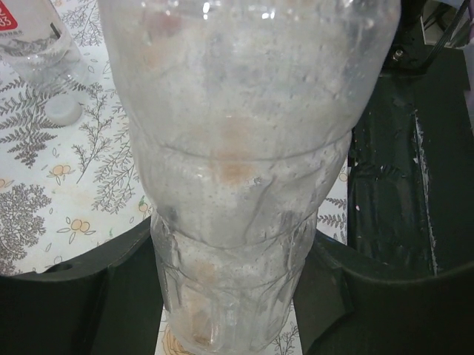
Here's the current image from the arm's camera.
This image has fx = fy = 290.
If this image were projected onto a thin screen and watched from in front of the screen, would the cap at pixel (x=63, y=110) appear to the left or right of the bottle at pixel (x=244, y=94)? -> Left
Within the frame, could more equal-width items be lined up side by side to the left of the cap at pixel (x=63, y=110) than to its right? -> No
